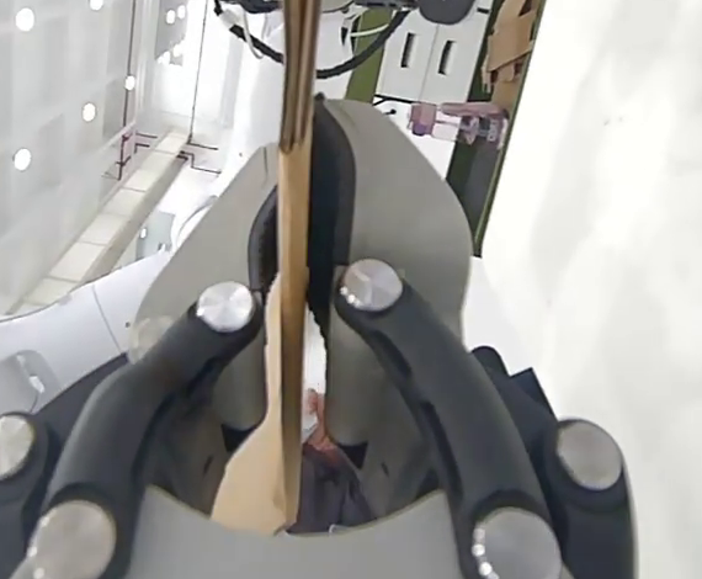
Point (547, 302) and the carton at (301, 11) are 20.9 inches apart.
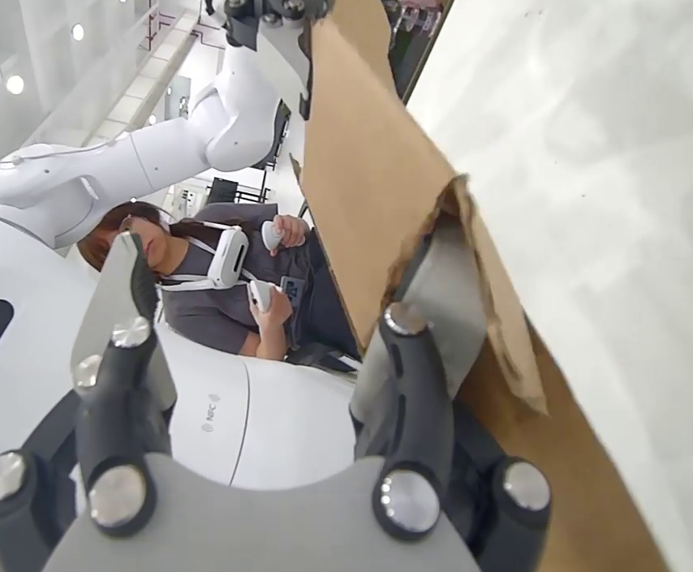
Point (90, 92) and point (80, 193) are 235.5 inches apart.
